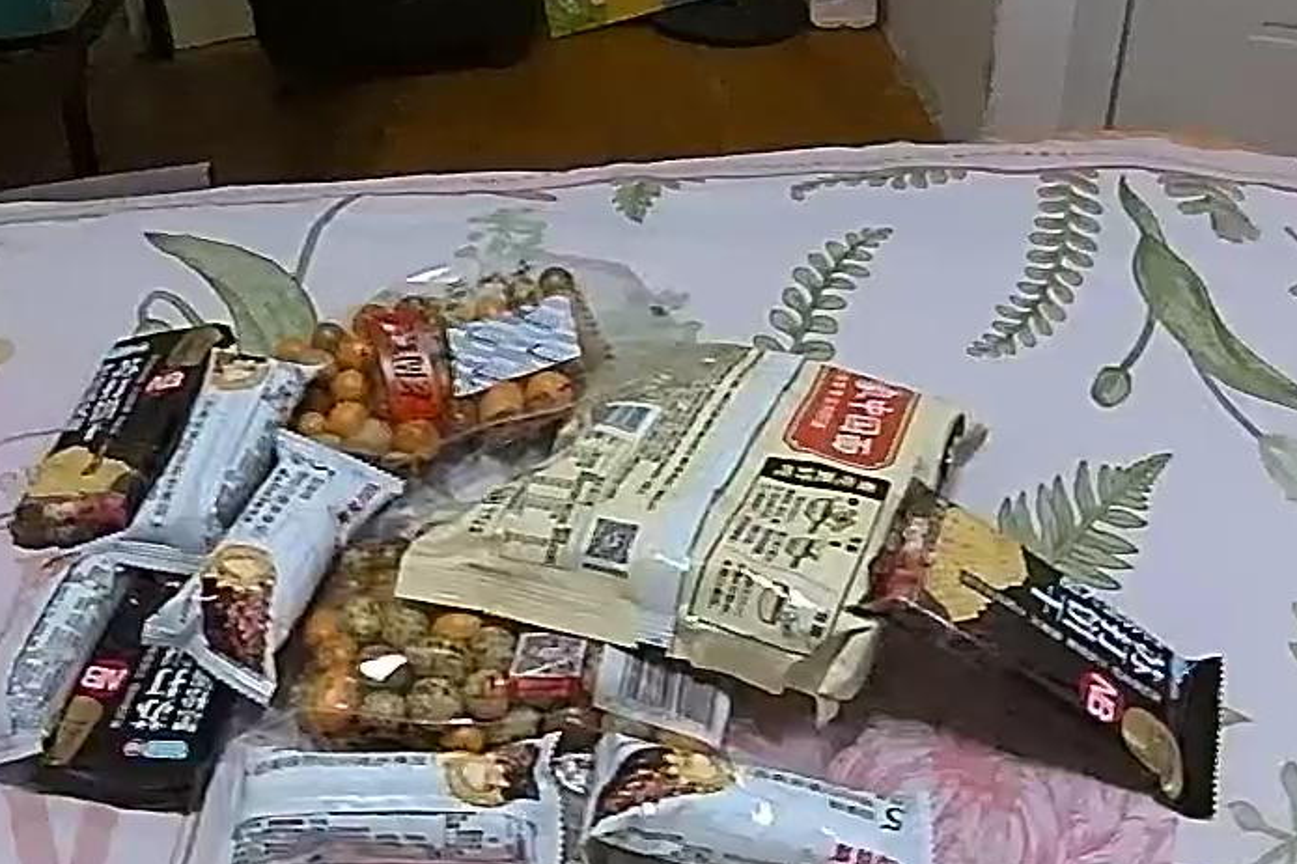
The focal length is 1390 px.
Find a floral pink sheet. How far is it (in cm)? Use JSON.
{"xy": [1234, 413], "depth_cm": 51.3}
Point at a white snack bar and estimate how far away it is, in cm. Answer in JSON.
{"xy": [697, 808], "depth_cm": 36.8}
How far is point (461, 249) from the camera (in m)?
0.642
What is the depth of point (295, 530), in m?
0.456
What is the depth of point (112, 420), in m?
0.542
